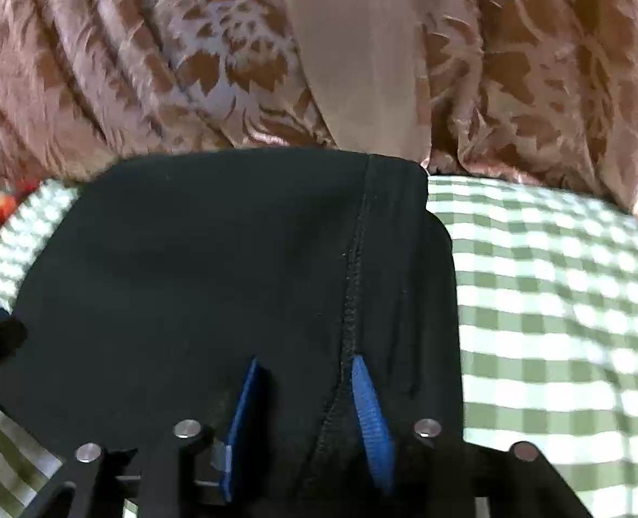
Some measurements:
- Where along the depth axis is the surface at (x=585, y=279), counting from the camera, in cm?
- 17 centimetres
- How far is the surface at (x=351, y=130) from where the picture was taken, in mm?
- 289 millimetres
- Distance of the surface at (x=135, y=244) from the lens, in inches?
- 6 inches
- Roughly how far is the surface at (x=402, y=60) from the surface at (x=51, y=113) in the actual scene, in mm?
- 437 millimetres
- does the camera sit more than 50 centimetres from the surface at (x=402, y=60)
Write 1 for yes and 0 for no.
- 0
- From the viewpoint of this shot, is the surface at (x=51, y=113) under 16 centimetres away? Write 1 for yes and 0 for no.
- 0
